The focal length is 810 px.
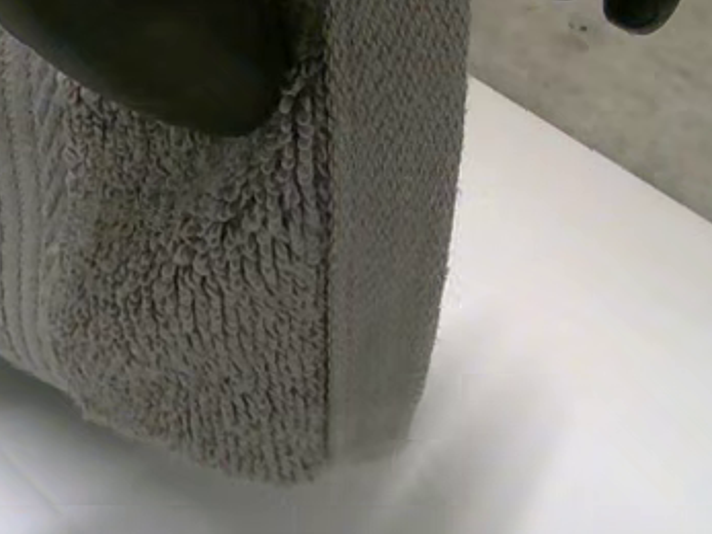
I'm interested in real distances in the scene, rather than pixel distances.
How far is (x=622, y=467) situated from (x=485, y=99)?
341 millimetres

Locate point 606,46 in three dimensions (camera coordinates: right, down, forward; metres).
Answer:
(0.193, -0.171, 0.620)

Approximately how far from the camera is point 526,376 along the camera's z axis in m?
0.390

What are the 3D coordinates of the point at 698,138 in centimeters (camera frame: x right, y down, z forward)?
(25.7, -9.7, 61.1)

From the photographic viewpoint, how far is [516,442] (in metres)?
0.356

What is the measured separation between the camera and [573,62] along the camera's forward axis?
0.636 metres

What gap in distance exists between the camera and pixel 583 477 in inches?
14.08

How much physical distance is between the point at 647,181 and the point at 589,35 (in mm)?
122

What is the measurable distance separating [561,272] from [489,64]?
0.849ft

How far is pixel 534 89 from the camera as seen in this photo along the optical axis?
2.151 feet

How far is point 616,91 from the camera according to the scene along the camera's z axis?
0.628 meters

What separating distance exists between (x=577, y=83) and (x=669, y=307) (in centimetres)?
22.7

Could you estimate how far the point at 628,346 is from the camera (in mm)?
440

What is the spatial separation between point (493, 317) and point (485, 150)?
0.584ft

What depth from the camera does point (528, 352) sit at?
40.3 cm

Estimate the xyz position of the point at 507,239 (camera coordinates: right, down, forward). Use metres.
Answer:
(0.088, -0.017, 0.476)

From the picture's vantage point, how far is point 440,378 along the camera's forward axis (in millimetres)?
365
